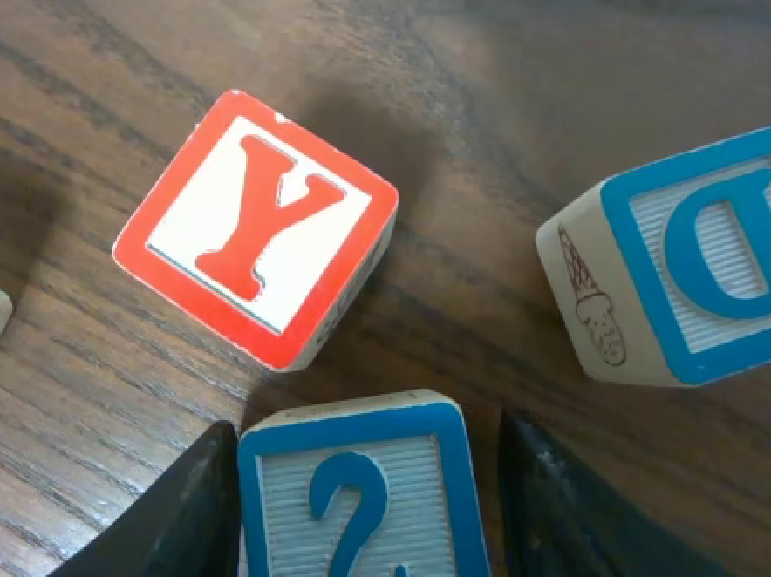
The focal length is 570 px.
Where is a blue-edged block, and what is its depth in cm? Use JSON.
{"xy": [367, 452], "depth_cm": 7.1}
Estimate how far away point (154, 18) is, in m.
0.115
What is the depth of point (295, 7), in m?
0.115
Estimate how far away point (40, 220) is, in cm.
10.7
